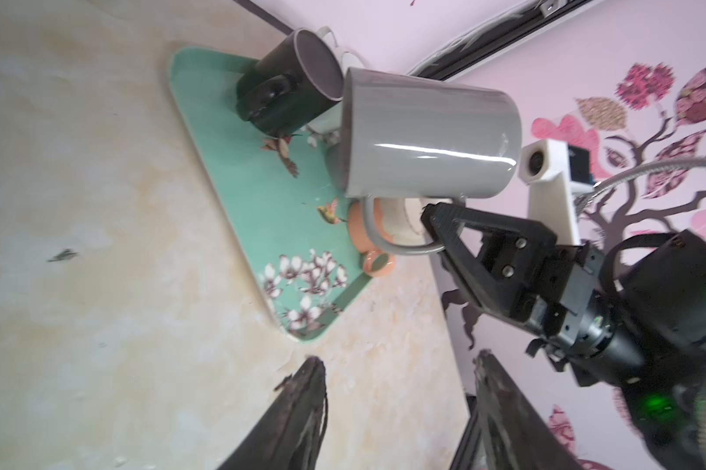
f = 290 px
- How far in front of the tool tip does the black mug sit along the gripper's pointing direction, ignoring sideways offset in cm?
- 25.7cm
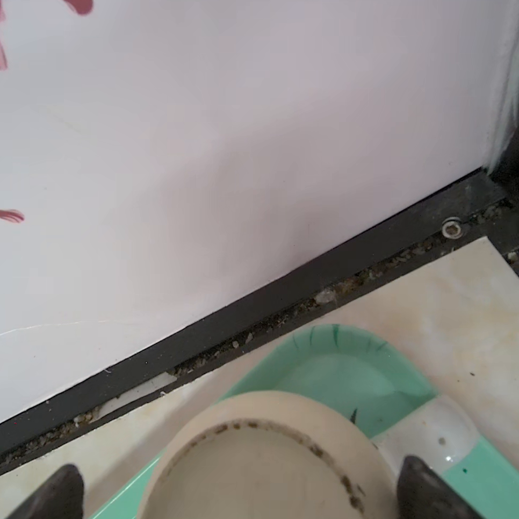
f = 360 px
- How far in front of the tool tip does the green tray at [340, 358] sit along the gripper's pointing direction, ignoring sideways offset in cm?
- 8.9cm
